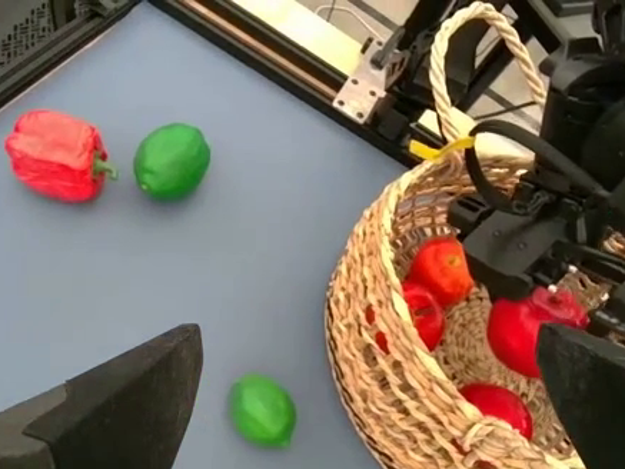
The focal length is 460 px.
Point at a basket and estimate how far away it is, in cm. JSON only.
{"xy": [431, 438], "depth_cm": 33.7}
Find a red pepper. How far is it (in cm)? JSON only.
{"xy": [56, 150], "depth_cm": 40.5}
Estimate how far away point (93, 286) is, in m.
0.426
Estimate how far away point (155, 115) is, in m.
0.531
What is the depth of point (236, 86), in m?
0.596
